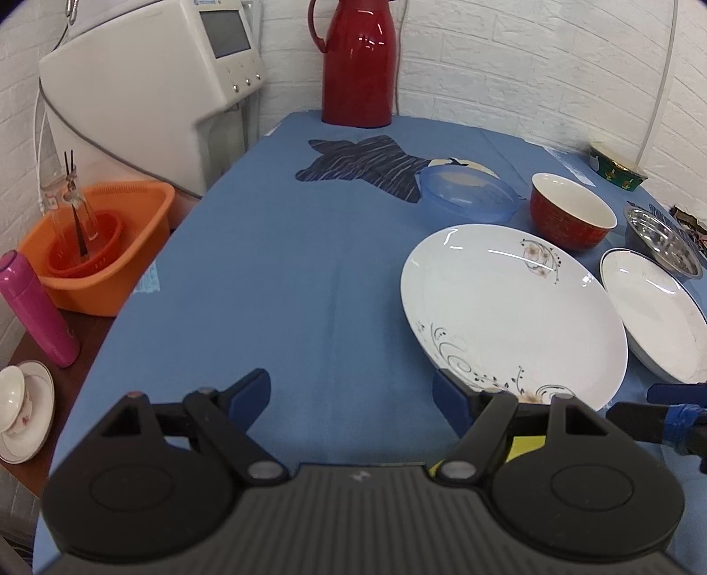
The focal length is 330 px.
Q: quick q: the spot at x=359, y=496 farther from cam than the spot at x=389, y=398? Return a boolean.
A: False
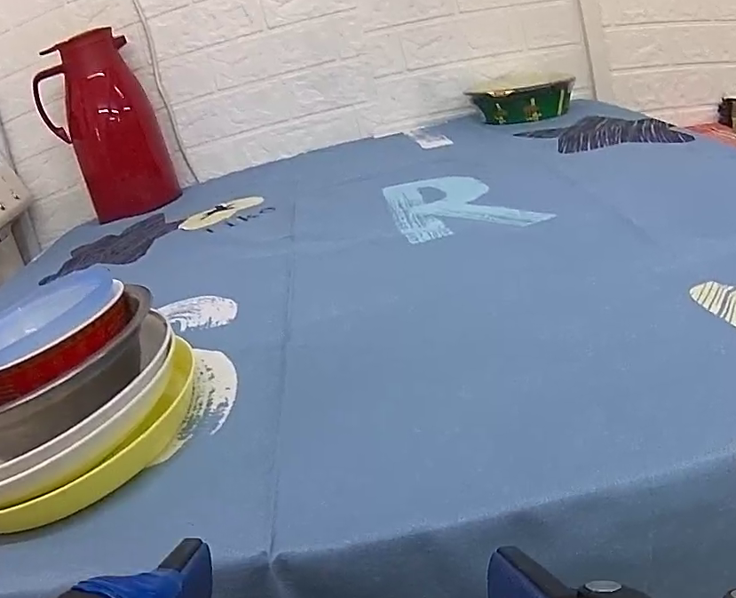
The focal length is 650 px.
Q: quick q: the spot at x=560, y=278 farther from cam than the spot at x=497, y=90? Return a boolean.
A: False
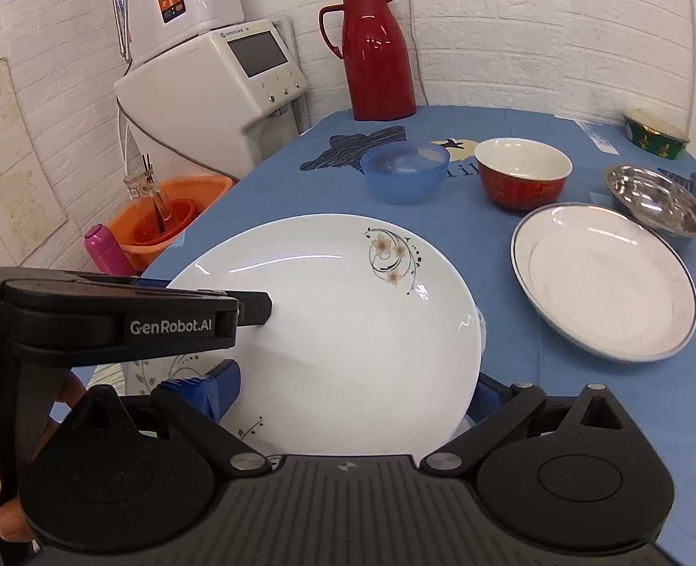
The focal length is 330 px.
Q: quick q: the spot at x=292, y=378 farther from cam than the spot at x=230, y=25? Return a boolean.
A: False
